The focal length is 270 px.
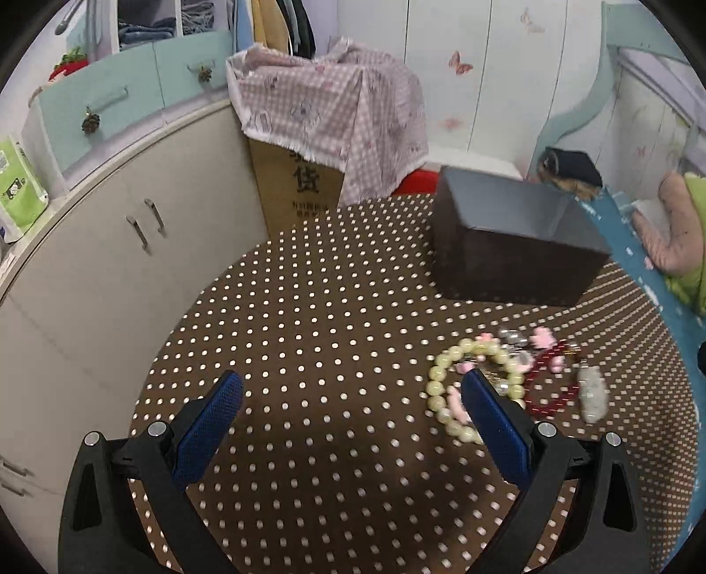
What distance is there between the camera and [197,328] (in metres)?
0.19

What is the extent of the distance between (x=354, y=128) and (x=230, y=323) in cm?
65.9

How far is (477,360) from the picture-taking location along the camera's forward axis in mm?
167

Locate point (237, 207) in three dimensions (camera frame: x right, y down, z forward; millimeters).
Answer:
(-426, -324, 901)

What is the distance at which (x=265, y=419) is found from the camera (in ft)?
0.48

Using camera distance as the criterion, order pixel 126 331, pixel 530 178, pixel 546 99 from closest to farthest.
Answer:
pixel 126 331 → pixel 546 99 → pixel 530 178

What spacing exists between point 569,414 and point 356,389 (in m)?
0.15

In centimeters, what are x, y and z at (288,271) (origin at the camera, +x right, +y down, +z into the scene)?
(-5.5, -2.0, 22.3)

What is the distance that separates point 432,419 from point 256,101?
93.8 cm

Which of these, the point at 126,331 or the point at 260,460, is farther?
the point at 126,331

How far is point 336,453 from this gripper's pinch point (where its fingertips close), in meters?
0.05

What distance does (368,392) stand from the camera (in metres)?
0.16

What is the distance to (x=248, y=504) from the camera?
0.11 meters

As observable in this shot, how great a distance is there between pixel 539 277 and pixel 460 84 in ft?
4.59

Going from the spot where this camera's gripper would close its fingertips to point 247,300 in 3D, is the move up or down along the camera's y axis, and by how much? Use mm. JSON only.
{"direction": "up", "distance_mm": 31}

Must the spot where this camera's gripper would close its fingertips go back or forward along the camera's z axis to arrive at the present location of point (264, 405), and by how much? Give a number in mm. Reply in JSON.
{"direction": "forward", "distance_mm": 21}

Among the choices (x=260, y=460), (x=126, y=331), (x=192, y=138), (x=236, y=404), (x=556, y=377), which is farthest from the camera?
(x=192, y=138)

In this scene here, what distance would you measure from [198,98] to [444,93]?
1146 mm

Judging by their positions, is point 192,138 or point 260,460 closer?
point 260,460

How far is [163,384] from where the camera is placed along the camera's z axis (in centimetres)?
15.4

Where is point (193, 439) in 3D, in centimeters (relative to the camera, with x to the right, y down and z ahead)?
(-5.0, 4.5, 6.6)

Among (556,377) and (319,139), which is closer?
(556,377)

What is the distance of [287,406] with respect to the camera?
0.499 ft

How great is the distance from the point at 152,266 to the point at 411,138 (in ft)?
3.63

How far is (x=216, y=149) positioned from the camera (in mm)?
697

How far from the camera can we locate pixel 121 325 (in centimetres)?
49.8

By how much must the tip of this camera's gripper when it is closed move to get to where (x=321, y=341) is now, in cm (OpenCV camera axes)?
(-2.1, -0.4, 5.0)
